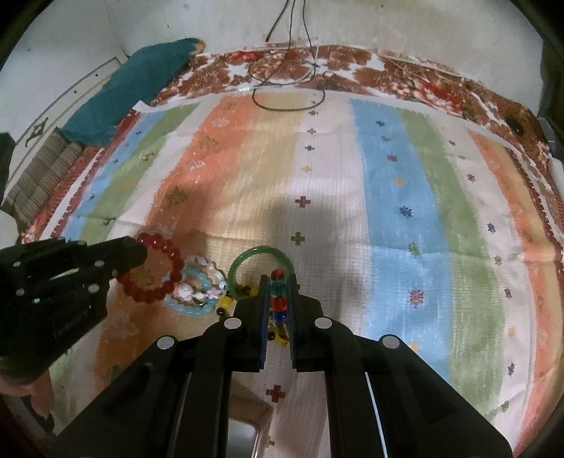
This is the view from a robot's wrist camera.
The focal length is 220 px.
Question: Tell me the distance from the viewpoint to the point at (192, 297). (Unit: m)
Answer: The camera is 0.222 meters from the point at (192, 297).

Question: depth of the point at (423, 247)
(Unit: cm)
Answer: Approximately 22.6 centimeters.

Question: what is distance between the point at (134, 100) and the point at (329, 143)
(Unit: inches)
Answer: Estimated: 25.7 inches.

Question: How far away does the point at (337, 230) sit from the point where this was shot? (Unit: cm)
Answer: About 24.9 centimeters from the camera.

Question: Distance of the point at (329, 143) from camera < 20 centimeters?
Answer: no

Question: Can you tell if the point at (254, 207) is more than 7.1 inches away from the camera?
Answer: yes

